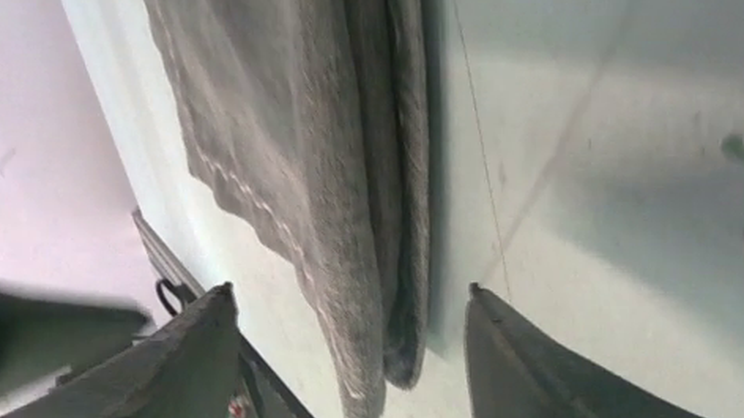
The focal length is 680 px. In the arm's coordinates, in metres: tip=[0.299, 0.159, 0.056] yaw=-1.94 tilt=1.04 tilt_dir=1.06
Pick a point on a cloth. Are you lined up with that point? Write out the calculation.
Cloth: pixel (316, 16)
Where the gripper would land if lowered straight down: (511, 220)
Offset right in the picture ≈ -0.053 m
Offset up in the picture ≈ 0.037 m
Picture right, in the arm's axes = (cos(yaw), sin(yaw)) = (cos(-1.94), sin(-1.94)) = (-0.361, -0.933)
Picture up, in the arm's axes = (-sin(yaw), cos(yaw)) = (0.933, -0.361)
Move = offset right × picture right + offset up × picture up = -0.053 × (-0.361, -0.933) + 0.037 × (0.933, -0.361) = (0.054, 0.036) m
Target = tip + move = (0.299, 0.159) + (0.054, 0.036) = (0.353, 0.195) m
Distance to move = √(0.054² + 0.036²) = 0.065 m
Lined up (within 0.02 m)? 0.065 ≥ 0.02, so no
